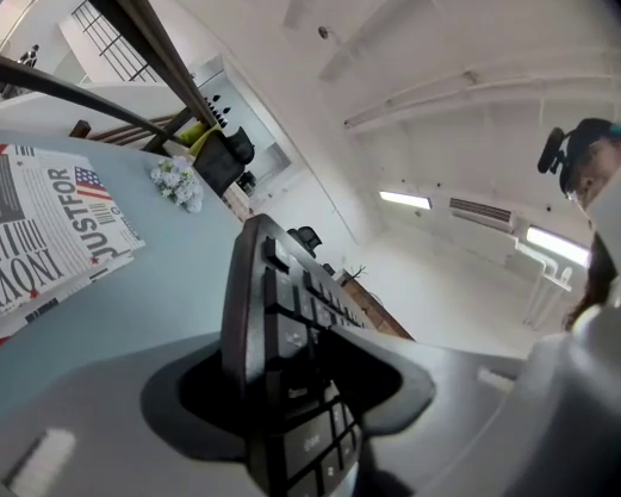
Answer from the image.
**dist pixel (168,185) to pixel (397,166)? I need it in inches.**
150.2 in.

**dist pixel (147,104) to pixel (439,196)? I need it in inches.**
183.1 in.

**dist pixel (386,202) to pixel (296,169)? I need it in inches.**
101.5 in.

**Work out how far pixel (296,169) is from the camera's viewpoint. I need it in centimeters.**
478.8 cm.

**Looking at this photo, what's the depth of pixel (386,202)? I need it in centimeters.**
416.2 cm.

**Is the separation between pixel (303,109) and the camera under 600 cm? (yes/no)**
Yes.

